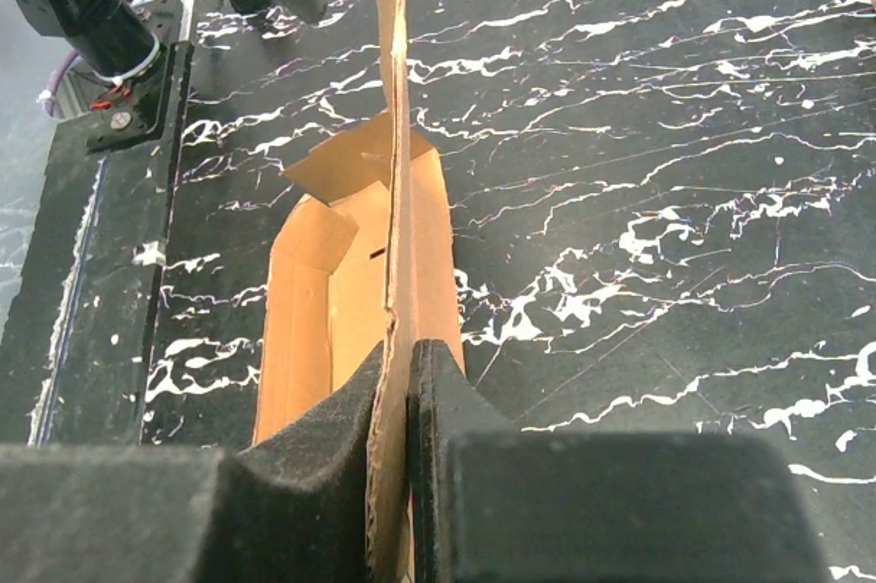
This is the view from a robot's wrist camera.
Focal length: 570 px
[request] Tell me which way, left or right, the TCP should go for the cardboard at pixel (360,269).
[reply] Left.
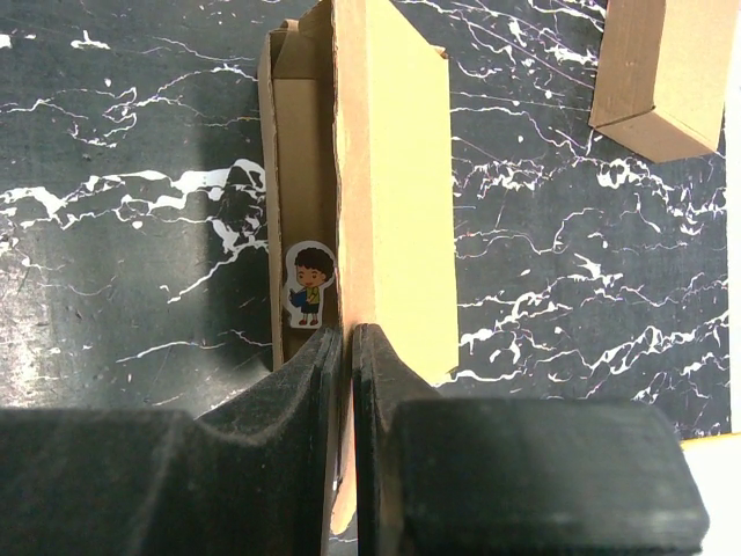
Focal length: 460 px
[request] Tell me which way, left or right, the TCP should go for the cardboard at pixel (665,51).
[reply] Right.
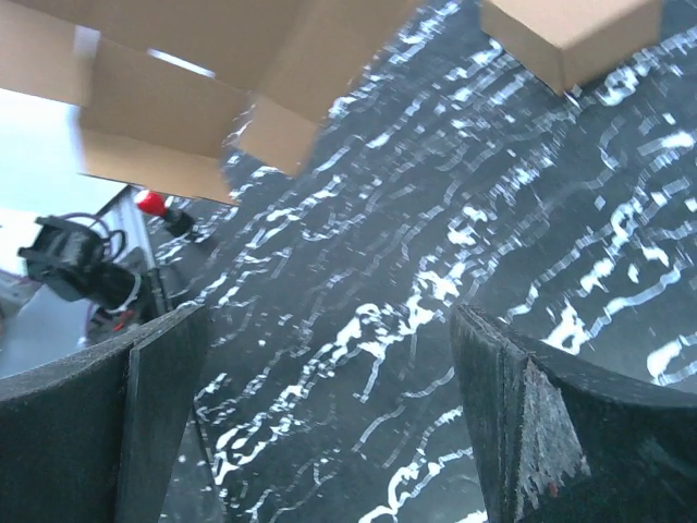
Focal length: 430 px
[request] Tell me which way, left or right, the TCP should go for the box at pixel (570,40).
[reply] Right.
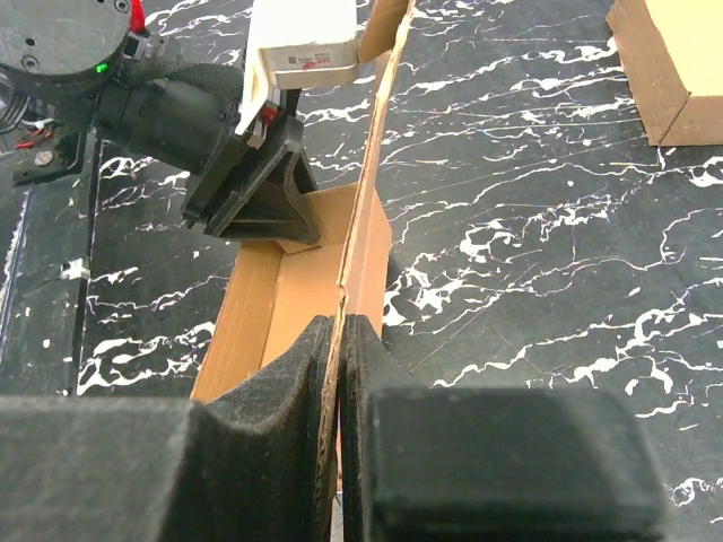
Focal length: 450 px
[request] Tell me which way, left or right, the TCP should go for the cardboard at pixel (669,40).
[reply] Right.
